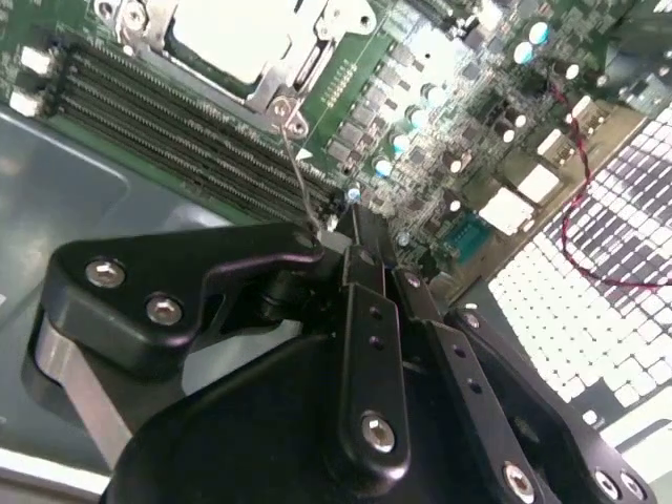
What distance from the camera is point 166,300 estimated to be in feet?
0.24

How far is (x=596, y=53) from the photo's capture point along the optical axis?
0.628 feet

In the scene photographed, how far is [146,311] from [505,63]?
0.19 metres

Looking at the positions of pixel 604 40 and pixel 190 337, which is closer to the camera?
pixel 190 337

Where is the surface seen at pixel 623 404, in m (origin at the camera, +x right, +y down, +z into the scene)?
(0.092, 0.049, 0.131)

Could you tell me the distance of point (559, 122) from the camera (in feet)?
0.63

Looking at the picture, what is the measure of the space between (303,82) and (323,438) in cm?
16.4

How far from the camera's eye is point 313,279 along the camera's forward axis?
4.33 inches

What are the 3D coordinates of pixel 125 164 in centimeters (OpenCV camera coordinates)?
(-10.5, -4.3, 20.8)

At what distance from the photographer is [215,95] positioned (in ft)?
0.63

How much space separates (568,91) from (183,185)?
0.641 feet

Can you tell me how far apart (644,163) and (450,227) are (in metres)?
0.10

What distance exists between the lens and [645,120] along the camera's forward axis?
173 mm

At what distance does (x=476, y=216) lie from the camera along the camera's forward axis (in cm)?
23.1

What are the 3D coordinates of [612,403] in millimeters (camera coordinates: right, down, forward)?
(91, 50, 134)

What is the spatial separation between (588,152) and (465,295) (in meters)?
0.09

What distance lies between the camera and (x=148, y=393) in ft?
0.22

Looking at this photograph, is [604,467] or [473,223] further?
[473,223]

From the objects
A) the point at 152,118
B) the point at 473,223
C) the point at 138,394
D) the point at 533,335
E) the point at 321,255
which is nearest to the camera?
the point at 138,394

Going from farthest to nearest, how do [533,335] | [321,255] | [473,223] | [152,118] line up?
[473,223] → [152,118] → [533,335] → [321,255]

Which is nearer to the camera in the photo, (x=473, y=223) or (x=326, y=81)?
(x=326, y=81)

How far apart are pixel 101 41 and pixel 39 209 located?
0.09 meters

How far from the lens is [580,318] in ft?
0.52
